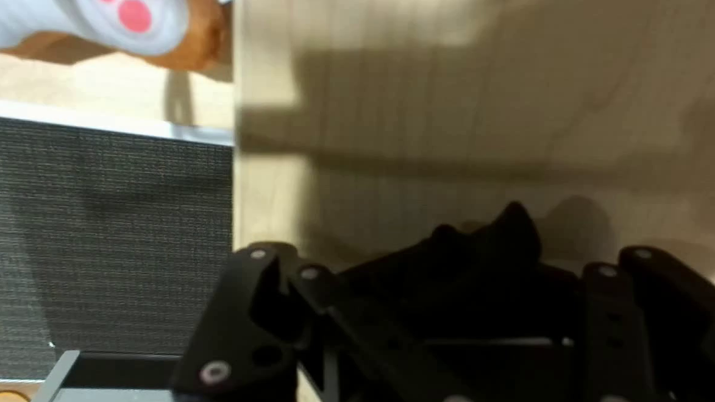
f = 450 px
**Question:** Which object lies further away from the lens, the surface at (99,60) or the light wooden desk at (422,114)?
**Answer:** the surface at (99,60)

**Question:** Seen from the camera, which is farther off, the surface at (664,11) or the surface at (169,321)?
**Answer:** the surface at (169,321)

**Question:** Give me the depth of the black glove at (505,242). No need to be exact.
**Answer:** ~13 cm

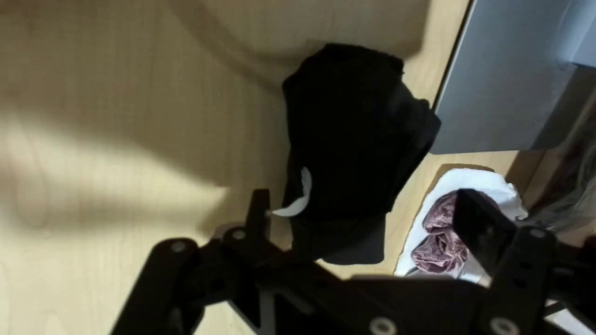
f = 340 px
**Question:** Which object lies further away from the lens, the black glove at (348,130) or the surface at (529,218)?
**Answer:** the surface at (529,218)

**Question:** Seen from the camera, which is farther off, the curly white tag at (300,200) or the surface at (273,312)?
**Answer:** the curly white tag at (300,200)

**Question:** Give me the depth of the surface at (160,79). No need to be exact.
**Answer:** ~18 cm

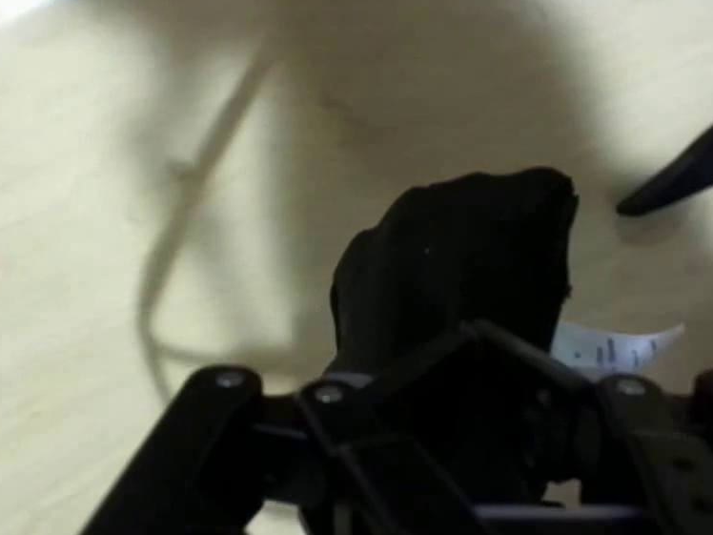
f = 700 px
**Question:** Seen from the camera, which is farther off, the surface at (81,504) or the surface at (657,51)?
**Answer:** the surface at (81,504)

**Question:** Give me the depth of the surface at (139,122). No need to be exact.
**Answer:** ~30 cm

